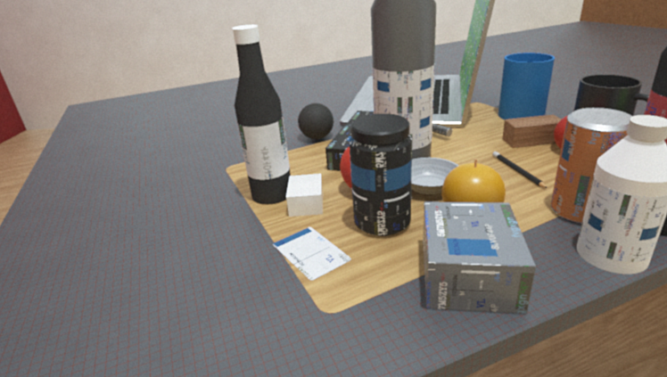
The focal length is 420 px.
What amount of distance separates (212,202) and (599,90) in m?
0.613

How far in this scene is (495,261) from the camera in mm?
360

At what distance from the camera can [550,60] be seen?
73.3 centimetres

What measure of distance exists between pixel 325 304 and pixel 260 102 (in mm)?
260

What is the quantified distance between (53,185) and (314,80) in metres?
0.704

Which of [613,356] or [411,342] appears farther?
[613,356]

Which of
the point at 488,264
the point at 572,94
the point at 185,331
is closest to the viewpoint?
the point at 488,264

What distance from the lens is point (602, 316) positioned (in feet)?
4.322

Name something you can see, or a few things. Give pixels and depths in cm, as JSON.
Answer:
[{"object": "bowl", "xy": [430, 174], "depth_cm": 61.5}, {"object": "pencil", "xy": [519, 169], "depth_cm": 60.6}, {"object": "card", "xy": [311, 253], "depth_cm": 47.9}, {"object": "bottle", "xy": [259, 122], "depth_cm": 52.8}]

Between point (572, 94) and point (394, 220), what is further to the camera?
point (572, 94)

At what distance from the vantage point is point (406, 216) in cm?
49.2

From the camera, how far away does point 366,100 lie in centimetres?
94.0

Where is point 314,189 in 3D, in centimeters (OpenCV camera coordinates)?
(-2.5, 0.1, 55.2)

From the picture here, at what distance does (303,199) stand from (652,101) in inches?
15.63

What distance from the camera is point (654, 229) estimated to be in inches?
15.34

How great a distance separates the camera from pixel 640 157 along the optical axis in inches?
14.55

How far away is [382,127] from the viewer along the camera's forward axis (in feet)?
1.465

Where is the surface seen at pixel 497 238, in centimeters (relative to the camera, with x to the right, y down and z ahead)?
(15.1, 4.6, 38.9)
